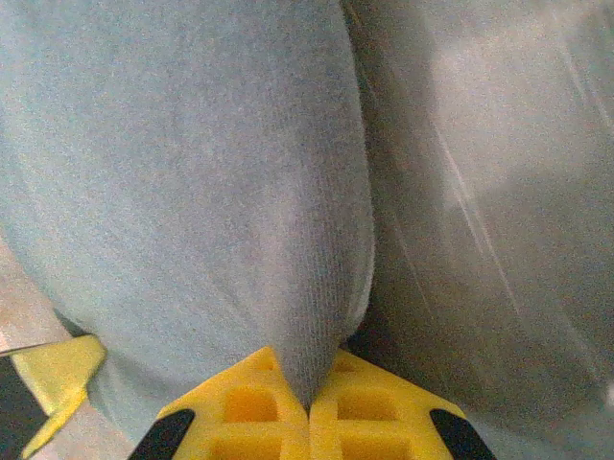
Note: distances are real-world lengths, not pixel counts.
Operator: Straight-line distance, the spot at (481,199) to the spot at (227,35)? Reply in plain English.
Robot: The spot at (227,35) lies at a distance from the spot at (481,199) of about 6.5 centimeters.
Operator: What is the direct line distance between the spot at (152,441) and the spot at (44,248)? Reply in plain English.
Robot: A straight line from the spot at (152,441) to the spot at (44,248) would be 20.2 centimeters long.
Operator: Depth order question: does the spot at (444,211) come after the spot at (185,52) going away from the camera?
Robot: No.
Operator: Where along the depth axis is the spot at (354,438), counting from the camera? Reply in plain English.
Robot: The spot at (354,438) has a depth from the camera of 5.9 centimeters.
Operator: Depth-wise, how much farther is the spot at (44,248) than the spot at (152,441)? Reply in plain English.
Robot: From the viewpoint, the spot at (44,248) is farther than the spot at (152,441) by approximately 15.5 centimeters.
